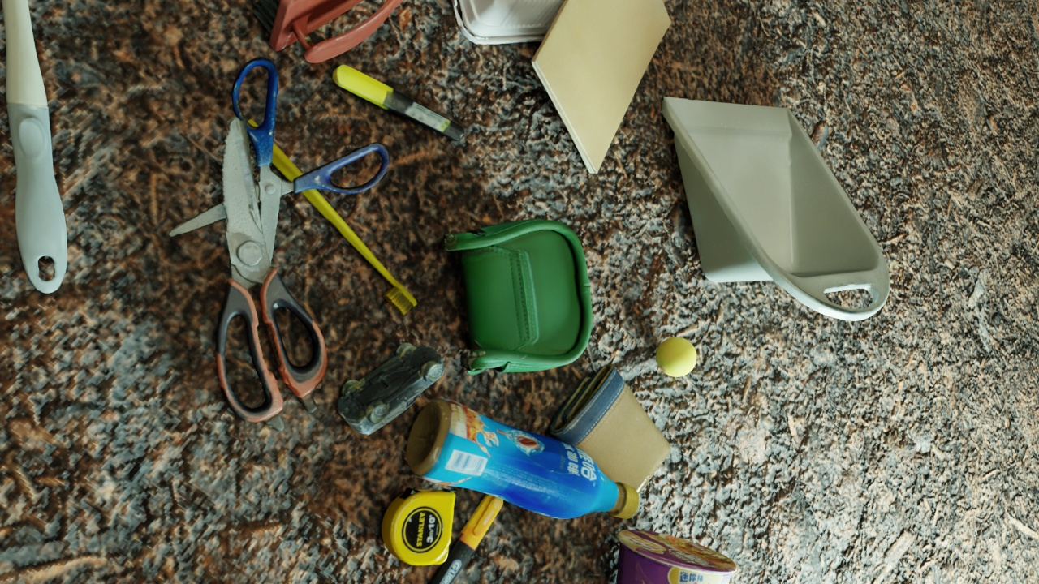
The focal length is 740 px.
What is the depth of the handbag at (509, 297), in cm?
63.8
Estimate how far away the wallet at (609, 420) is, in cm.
70.8
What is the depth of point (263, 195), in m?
0.54
